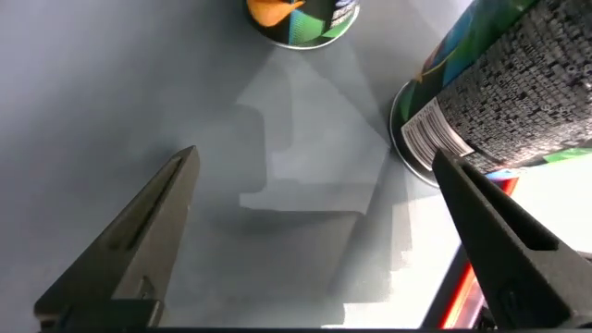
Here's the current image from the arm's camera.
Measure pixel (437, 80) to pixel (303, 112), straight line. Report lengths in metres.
approximately 0.066 metres
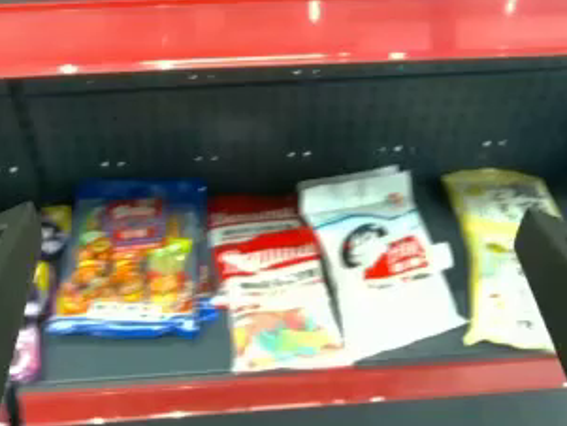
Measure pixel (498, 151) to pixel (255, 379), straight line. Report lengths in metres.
approximately 0.465 metres
